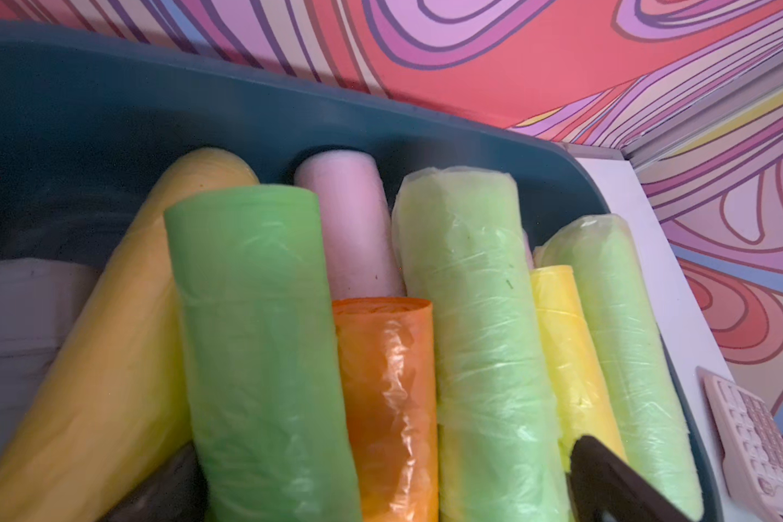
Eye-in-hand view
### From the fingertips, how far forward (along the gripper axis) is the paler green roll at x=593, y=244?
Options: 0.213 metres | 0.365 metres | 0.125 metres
0.125 metres

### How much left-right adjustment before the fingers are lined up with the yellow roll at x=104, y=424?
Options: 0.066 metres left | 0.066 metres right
0.066 metres left

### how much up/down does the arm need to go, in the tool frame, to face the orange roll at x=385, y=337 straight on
0.010 metres up

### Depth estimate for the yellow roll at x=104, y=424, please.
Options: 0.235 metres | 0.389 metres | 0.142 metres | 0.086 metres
0.086 metres

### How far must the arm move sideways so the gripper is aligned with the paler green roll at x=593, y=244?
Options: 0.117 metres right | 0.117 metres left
0.117 metres right

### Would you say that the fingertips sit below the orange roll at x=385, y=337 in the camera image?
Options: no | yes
yes

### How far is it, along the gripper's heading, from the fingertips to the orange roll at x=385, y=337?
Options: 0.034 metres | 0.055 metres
0.034 metres

